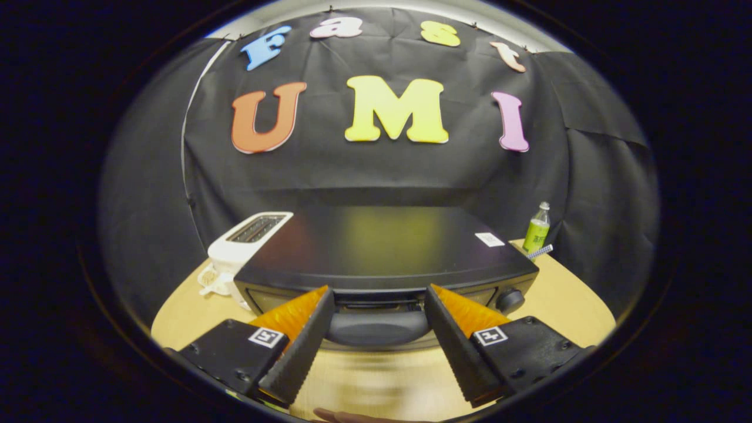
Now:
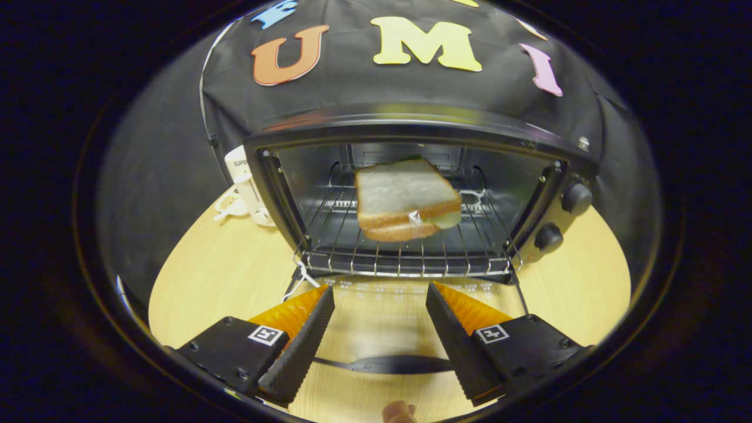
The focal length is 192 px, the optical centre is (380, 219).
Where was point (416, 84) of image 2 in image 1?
[384, 164]
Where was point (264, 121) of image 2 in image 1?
[239, 194]
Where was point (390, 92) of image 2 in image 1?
[358, 174]
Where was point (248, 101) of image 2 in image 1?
[226, 166]
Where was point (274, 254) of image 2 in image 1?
hidden
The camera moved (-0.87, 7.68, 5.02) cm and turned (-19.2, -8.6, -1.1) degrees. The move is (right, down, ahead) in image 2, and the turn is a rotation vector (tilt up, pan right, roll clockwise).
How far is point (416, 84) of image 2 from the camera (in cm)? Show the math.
Same point in image 1: (384, 164)
Lens distortion: too large to triangulate
Depth ≈ 38.7 cm
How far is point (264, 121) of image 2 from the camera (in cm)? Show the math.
Same point in image 1: (239, 194)
Lens distortion: too large to triangulate
Depth ≈ 44.4 cm
